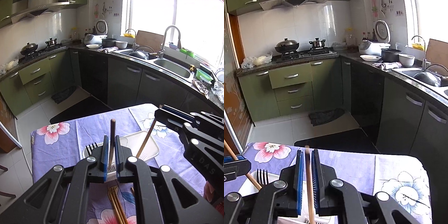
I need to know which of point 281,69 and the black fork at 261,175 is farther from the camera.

The farther one is point 281,69.

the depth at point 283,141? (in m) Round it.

The camera is 1.6m from point 283,141.

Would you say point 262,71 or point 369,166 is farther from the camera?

Probably point 262,71.

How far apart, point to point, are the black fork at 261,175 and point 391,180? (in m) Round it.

About 0.3m apart.

